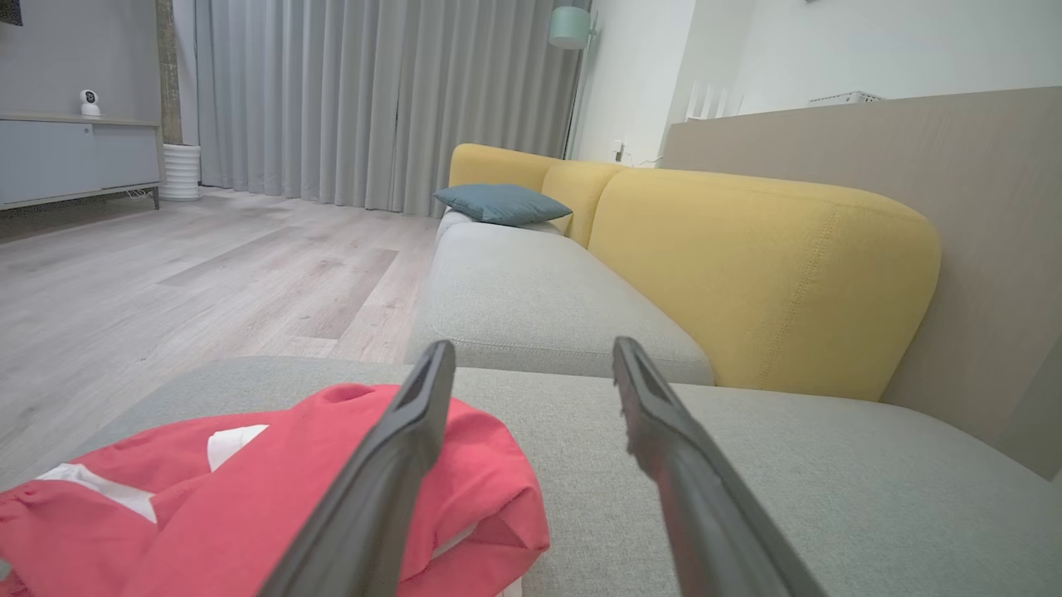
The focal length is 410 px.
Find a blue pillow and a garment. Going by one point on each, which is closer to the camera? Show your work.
Blue pillow: at (502, 203), depth ≈ 172.5 cm
Garment: at (250, 489), depth ≈ 19.8 cm
Compare the depths: 19.8 < 172.5
Answer: garment
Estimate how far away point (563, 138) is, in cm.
363.3
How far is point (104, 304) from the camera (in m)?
1.208
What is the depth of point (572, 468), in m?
0.342
